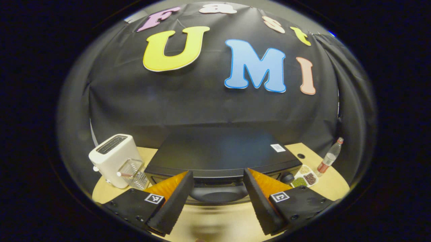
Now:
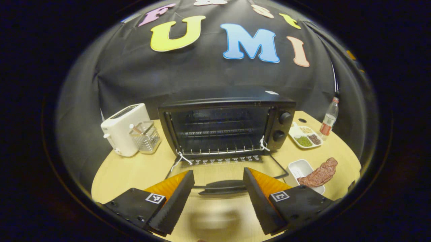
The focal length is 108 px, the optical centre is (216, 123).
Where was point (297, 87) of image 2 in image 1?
[300, 118]
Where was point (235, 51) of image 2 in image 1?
[239, 78]
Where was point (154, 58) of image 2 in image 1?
[146, 78]
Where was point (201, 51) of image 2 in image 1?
[199, 75]
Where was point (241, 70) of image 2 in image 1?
[243, 102]
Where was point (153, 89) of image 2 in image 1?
[143, 115]
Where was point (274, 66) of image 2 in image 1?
[279, 97]
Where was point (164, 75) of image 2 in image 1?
[156, 102]
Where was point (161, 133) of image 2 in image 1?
hidden
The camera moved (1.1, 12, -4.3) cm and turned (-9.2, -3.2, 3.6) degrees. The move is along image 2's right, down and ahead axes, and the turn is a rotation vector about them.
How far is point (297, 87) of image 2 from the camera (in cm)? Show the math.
Same point in image 1: (300, 118)
Lens distortion: too large to triangulate
Depth: about 52.6 cm
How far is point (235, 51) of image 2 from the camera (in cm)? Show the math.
Same point in image 1: (239, 78)
Lens distortion: too large to triangulate
Depth: about 42.2 cm
